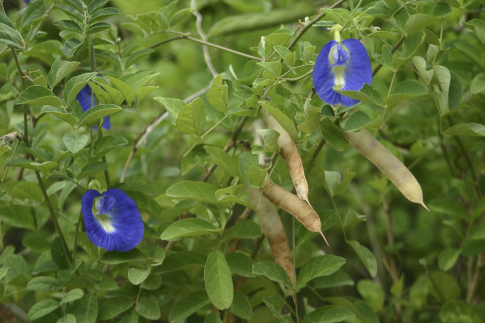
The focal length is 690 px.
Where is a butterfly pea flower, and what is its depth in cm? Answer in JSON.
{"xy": [341, 70], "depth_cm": 44.2}
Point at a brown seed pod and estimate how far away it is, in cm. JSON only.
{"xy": [273, 232], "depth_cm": 49.0}
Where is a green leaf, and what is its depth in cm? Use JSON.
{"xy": [218, 280], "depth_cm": 47.0}
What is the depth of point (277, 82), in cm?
46.6
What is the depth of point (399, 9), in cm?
45.4
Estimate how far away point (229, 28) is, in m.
0.729
